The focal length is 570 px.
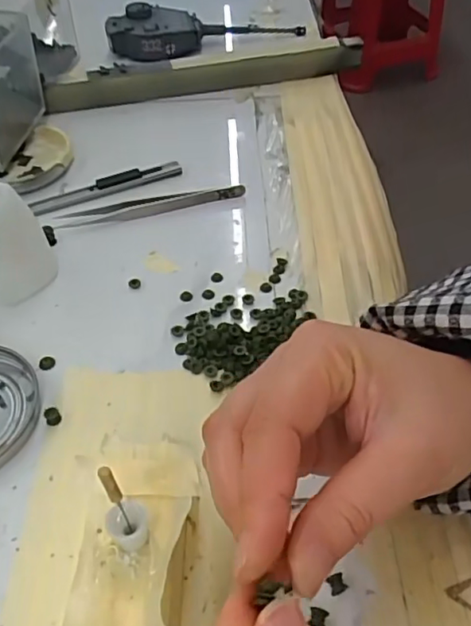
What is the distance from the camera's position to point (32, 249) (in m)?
0.34

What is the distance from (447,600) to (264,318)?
16.6 centimetres

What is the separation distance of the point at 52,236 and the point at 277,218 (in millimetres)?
148

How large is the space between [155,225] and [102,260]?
0.154ft

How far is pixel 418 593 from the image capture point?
0.738 ft

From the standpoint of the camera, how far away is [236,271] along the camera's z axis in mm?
352

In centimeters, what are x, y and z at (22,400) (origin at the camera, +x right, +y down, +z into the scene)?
(-10.8, 4.5, 29.3)

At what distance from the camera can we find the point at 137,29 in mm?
536

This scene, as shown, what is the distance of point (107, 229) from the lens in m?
0.38

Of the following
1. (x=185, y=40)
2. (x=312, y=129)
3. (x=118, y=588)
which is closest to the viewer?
(x=118, y=588)

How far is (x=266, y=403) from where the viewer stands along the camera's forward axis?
172 mm

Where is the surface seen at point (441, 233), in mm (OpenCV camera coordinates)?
(688, -264, 1894)

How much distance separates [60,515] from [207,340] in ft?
0.37

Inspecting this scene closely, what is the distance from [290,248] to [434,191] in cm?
169.4

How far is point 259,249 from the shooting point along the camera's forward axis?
1.198 ft

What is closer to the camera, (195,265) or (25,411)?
(25,411)

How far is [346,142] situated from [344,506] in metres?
0.33

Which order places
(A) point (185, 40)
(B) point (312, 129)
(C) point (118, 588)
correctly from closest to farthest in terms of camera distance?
(C) point (118, 588) < (B) point (312, 129) < (A) point (185, 40)

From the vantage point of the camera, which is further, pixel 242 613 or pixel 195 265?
pixel 195 265

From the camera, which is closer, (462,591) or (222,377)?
(462,591)

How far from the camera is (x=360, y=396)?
0.19 metres

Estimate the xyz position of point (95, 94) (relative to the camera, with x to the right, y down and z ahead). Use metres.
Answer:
(-0.115, -0.180, 0.482)

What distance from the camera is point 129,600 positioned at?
0.649ft
